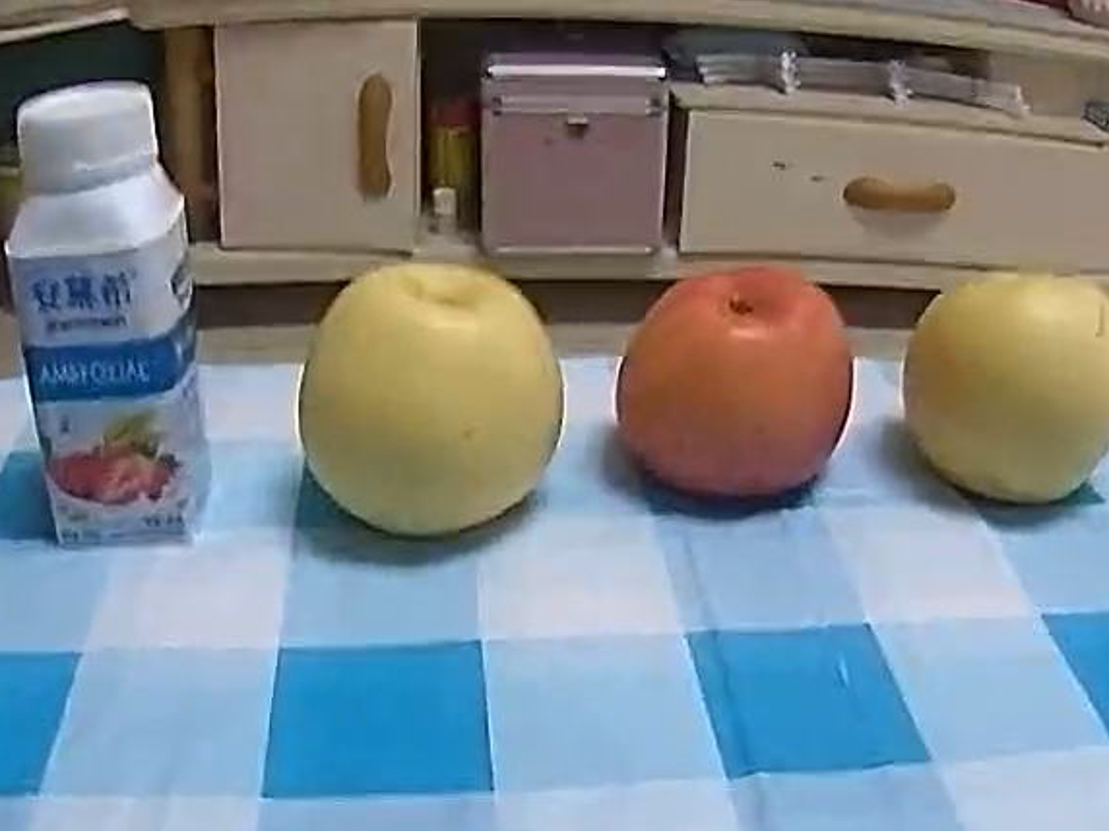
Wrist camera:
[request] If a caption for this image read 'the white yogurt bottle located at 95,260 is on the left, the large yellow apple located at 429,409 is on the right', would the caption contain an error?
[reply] no
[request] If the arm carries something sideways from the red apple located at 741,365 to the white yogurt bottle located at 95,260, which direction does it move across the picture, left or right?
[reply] left
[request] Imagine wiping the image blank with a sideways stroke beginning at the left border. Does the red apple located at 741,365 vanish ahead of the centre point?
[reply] no
